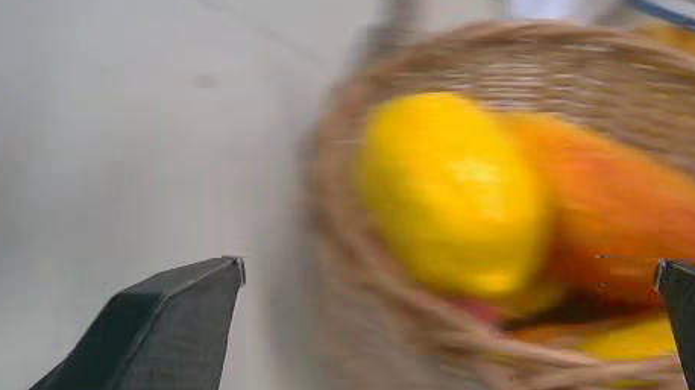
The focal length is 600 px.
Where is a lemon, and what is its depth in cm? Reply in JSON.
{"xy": [454, 196], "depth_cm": 18.1}
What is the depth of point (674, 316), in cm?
9.8
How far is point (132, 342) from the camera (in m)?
0.065
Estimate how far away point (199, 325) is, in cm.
8.1
